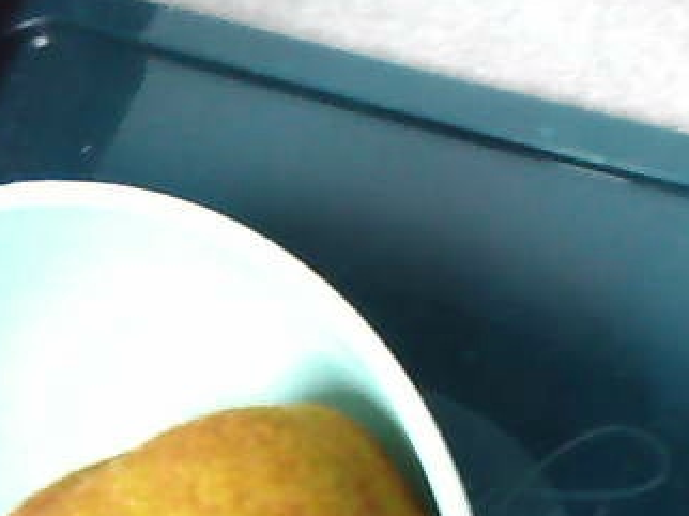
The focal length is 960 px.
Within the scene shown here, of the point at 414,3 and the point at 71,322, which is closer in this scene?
the point at 71,322

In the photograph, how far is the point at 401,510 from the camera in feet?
0.419

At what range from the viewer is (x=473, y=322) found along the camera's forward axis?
18.0 cm

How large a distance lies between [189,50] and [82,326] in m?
0.083

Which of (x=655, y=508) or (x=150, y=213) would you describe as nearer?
(x=150, y=213)

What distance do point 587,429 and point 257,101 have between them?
0.097 m

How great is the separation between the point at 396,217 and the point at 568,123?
0.038 metres

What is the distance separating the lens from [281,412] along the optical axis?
0.135m

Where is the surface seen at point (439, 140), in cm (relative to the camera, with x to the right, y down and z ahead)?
(1.9, -2.4, 19.5)

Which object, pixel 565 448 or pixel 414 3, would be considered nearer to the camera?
pixel 565 448

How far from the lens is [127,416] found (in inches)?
6.59

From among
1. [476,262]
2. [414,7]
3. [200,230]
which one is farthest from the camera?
[414,7]

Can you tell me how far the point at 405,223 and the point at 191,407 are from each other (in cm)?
5.6

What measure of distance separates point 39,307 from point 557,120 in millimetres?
99

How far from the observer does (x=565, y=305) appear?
17.6 cm

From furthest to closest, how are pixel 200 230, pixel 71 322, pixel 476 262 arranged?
pixel 476 262
pixel 71 322
pixel 200 230

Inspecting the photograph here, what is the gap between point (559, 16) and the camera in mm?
199

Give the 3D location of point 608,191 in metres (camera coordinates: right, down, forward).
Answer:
(0.050, -0.013, 0.180)

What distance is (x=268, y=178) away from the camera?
0.667 ft

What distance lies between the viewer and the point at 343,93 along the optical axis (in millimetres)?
202

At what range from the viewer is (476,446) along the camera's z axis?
172 mm

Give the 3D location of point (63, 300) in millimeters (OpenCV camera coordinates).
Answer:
(-41, 7, 148)

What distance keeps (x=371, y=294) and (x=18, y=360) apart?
0.064 metres
